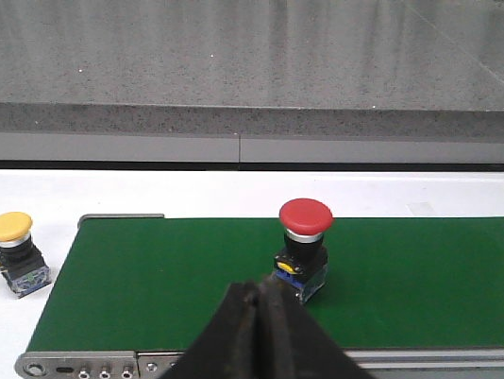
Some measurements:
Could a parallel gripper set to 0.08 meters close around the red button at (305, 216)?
yep
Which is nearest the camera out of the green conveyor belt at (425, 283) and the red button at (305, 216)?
the red button
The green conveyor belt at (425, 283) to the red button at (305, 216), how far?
12.9 centimeters
